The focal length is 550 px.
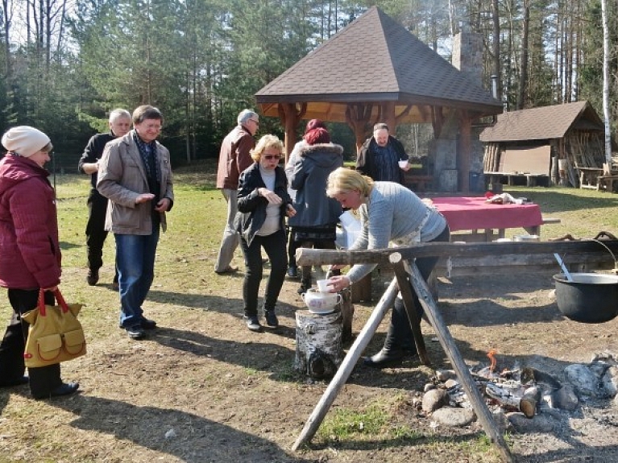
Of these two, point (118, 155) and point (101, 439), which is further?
point (118, 155)

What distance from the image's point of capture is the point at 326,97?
11.8 metres

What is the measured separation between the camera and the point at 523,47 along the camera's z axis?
2916 cm

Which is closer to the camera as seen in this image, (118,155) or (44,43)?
(118,155)

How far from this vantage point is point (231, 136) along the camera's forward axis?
21.0 ft

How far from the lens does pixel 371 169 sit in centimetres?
650

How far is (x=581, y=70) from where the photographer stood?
1206 inches

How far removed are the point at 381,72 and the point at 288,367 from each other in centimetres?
928

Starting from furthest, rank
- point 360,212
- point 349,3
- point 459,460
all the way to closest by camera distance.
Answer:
point 349,3 > point 360,212 > point 459,460

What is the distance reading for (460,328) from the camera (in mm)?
5061

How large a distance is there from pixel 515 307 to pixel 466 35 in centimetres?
1479

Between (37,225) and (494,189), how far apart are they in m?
15.5

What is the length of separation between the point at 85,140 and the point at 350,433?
3121 centimetres

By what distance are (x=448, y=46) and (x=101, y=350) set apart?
101ft

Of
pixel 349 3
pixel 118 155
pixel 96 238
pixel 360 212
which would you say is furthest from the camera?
pixel 349 3

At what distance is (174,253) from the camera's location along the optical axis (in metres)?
8.59

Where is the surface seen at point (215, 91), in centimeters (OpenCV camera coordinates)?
(-467, -701, 2725)

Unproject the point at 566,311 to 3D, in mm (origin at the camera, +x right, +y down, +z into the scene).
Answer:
(1463, 453, 3093)

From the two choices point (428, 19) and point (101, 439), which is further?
point (428, 19)

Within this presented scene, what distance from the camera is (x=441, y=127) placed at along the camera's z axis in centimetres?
1547

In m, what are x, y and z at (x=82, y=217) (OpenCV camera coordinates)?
(-5.51, -0.35, 13.29)

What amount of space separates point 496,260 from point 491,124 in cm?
1326

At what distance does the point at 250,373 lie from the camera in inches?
161
